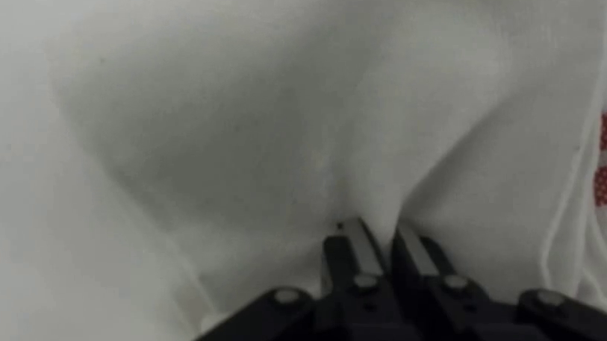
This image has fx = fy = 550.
Of the surface at <180, 81> and the surface at <378, 339>, which sits deeper in the scene?
[A] the surface at <378, 339> [B] the surface at <180, 81>
=> [B] the surface at <180, 81>
Of the surface at <397, 327> and the surface at <299, 263>, which sits deeper in the scene?
[A] the surface at <397, 327> [B] the surface at <299, 263>
=> [B] the surface at <299, 263>
How far into the scene is the surface at <363, 227>, counting from the camera?
[A] 8.2 cm [B] 16.3 cm [C] 2.1 cm [D] 4.1 cm
=> [B] 16.3 cm
